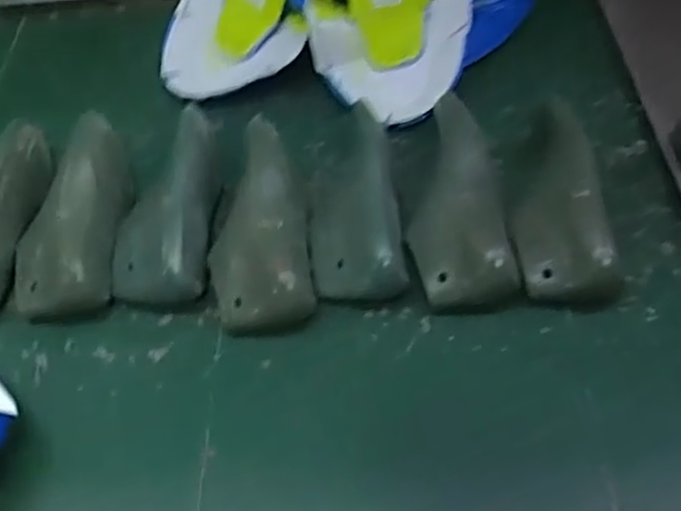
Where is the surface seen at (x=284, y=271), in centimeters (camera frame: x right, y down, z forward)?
(-4.9, 1.4, 63.2)

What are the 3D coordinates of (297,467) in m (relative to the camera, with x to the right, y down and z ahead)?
(-0.034, 0.170, 0.577)

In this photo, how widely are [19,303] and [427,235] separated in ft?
1.245

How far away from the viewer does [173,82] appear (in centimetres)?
83.8

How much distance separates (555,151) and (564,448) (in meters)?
0.272

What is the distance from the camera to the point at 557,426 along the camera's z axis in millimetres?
575

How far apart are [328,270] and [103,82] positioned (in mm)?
422

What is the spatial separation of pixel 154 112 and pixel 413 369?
445 millimetres

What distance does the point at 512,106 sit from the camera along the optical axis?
81.3 centimetres

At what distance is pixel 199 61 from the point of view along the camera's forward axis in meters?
0.836

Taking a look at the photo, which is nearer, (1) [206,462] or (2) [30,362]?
(1) [206,462]

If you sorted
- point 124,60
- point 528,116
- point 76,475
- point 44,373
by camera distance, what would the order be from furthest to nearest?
1. point 124,60
2. point 528,116
3. point 44,373
4. point 76,475

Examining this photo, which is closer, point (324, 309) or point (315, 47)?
point (324, 309)

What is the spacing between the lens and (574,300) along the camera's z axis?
2.022ft

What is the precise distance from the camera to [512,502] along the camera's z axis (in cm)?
54.5

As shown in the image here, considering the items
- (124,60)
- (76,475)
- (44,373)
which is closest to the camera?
(76,475)

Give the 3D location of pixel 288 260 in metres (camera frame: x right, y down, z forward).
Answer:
(-0.046, 0.004, 0.638)

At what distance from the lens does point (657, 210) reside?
0.660 metres

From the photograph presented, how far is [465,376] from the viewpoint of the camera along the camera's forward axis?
2.001 feet

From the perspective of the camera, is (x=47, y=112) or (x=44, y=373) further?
(x=47, y=112)

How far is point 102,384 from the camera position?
623 mm

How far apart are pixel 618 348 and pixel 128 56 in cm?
66.4

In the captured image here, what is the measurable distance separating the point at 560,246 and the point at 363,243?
17.1 cm
